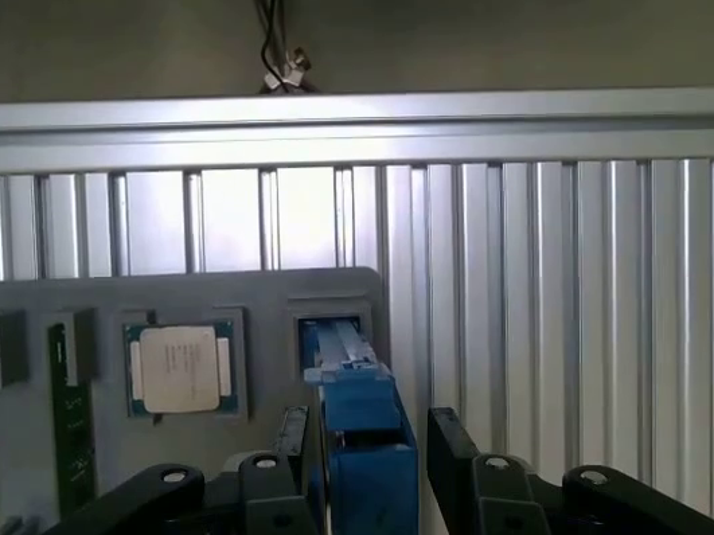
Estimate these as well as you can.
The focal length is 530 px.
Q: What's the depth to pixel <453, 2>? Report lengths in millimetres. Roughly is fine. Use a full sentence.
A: The z-distance from the camera to pixel <453, 2> is 1089 millimeters.
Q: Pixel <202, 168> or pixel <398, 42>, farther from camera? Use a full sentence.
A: In this photo, of pixel <202, 168> and pixel <398, 42>, the more distant one is pixel <398, 42>.
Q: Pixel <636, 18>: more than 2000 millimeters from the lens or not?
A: no
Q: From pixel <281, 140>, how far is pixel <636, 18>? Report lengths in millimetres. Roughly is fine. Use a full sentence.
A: The estimated distance from pixel <636, 18> to pixel <281, 140> is 1150 millimeters.
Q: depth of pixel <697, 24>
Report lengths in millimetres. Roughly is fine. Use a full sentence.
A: The estimated depth of pixel <697, 24> from the camera is 1137 millimeters.
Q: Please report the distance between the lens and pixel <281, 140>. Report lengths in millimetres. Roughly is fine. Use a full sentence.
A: The camera is separated from pixel <281, 140> by 273 millimeters.
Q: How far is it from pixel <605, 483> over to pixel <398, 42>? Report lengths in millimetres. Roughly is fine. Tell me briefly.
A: Straight-line distance, pixel <605, 483> to pixel <398, 42>: 1106 millimeters.
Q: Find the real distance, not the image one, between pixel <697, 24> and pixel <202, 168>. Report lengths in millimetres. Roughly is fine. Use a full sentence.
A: Measured point to point, pixel <697, 24> and pixel <202, 168> are 1264 millimeters apart.
